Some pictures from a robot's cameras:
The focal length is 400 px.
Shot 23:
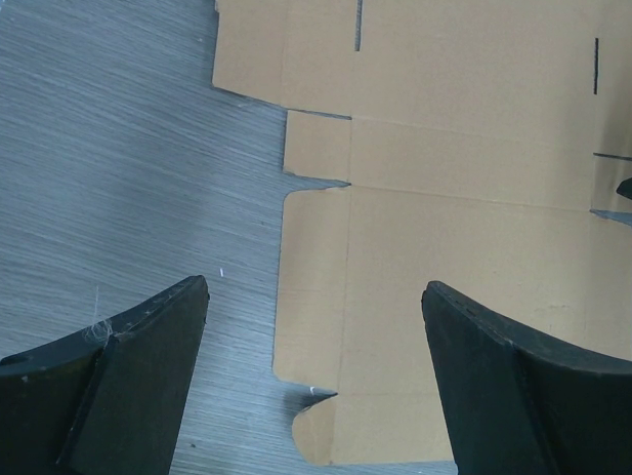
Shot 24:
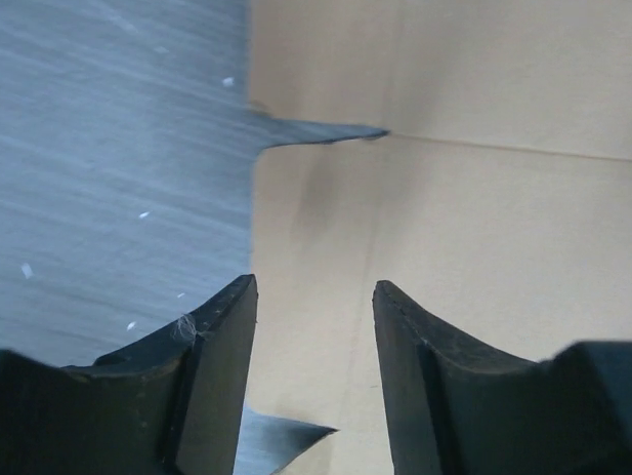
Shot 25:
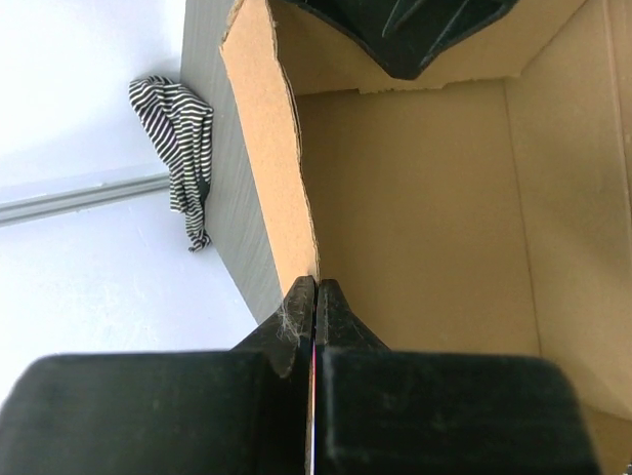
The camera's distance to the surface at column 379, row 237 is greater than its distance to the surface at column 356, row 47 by 4 cm.
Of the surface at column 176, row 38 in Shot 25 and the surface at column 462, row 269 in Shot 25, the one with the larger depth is the surface at column 176, row 38 in Shot 25.
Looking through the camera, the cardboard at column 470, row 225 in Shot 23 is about 37 cm away.
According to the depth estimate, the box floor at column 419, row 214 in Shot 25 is 22 cm from the camera.
